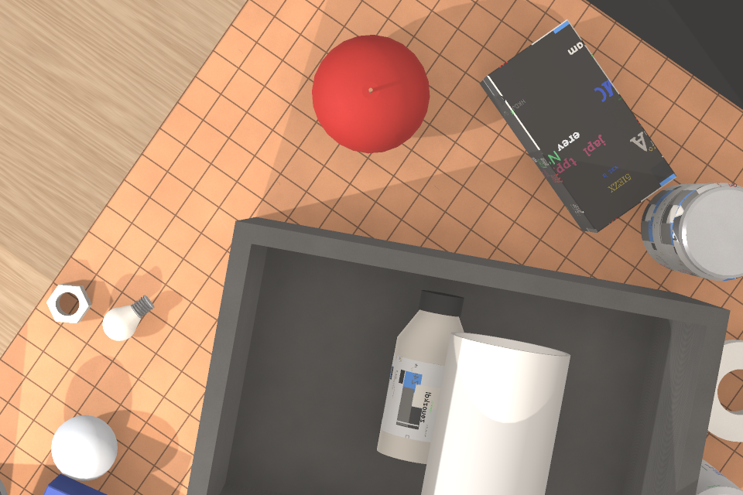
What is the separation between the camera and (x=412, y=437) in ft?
3.521

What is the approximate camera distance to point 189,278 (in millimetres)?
1124

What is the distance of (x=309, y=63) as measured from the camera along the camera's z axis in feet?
3.670

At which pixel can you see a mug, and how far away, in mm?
[495,417], 1013 mm

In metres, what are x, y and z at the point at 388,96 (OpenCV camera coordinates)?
(0.011, -0.099, 1.047)

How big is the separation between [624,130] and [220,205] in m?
0.287

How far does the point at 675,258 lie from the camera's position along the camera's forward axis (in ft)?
3.339

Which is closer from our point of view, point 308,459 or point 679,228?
point 679,228

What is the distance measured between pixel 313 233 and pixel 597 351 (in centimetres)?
25.9

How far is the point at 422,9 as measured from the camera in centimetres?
111.7

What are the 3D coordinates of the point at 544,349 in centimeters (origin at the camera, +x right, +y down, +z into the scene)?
(11.7, 6.9, 107.7)

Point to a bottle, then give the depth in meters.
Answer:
[418, 377], 1.073 meters

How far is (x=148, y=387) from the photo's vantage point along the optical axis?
112.6 cm

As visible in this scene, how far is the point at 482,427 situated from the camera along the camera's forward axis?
1015mm

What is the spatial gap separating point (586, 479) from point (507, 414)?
0.142 m

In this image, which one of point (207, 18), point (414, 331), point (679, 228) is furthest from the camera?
point (207, 18)

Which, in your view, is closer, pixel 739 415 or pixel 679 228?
pixel 679 228

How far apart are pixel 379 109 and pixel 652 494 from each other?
0.305 m

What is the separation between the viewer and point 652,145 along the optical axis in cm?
104.5
